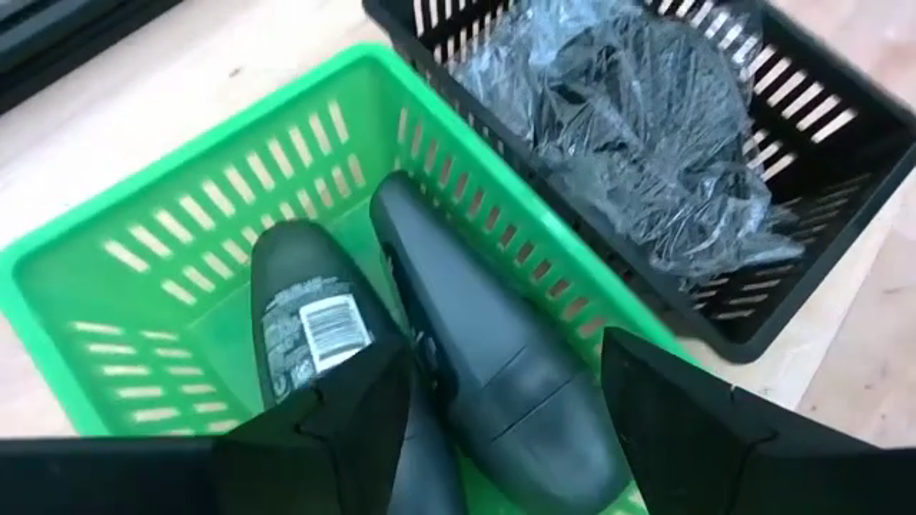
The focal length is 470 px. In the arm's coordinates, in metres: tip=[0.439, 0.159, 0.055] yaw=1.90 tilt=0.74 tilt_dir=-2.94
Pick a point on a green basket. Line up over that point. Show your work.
Green basket: pixel (143, 245)
Where the gripper would land: (497, 350)
Offset right in the picture ≈ -0.093 m
Offset up in the picture ≈ 0.025 m
Picture right, in the arm's axes = (cos(yaw), sin(yaw)) = (cos(1.90), sin(1.90)) = (-0.323, 0.946)
Picture up, in the arm's axes = (-sin(yaw), cos(yaw)) = (-0.946, -0.323)
Move = offset right * picture right + offset up * picture up = -0.093 * (-0.323, 0.946) + 0.025 * (-0.946, -0.323) = (0.006, -0.096) m
New position = tip + move = (0.439, 0.159) + (0.006, -0.096) = (0.445, 0.063) m
Length of the move = sqrt(0.006^2 + (-0.096)^2) = 0.096 m
Lined up already (within 0.02 m)? 0.096 >= 0.02, so no
